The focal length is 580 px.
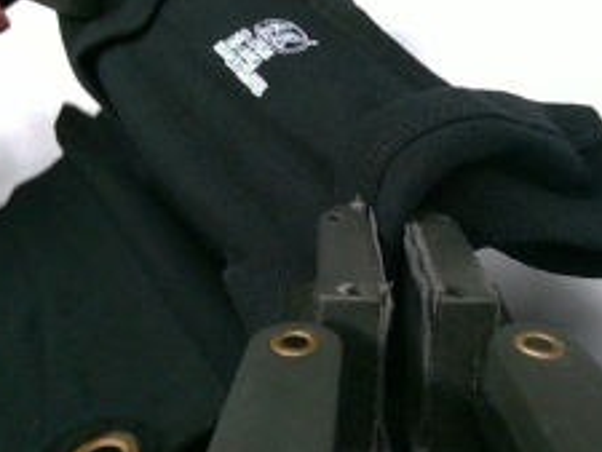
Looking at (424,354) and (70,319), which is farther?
(70,319)

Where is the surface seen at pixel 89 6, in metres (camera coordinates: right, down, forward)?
(-0.074, -0.077, 0.203)

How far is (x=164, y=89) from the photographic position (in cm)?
17.5

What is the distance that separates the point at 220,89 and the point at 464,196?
88mm

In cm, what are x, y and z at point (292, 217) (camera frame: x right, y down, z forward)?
(-0.2, -0.2, 12.8)

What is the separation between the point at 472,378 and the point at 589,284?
124 millimetres

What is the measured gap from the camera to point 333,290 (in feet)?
0.256

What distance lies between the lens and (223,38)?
171 millimetres

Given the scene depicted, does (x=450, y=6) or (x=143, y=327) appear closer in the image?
(x=143, y=327)

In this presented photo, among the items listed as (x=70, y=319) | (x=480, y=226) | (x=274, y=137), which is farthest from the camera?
(x=70, y=319)

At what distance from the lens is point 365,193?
0.104 metres

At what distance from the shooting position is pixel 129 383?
0.233m

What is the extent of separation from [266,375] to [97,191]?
0.254 metres

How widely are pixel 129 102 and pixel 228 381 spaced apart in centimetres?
10.2

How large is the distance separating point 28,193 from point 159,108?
0.184 metres

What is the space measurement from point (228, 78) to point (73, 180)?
7.14 inches

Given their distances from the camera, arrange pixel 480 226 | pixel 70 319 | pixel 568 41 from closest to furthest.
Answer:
pixel 480 226
pixel 568 41
pixel 70 319

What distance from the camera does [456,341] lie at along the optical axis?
76 millimetres

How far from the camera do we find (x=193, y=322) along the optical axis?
0.758 ft

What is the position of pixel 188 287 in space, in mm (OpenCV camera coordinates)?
(-45, 25, 238)

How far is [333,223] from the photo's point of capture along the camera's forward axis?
0.319 feet

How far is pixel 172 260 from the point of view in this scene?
248 millimetres

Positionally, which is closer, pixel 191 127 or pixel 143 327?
pixel 191 127
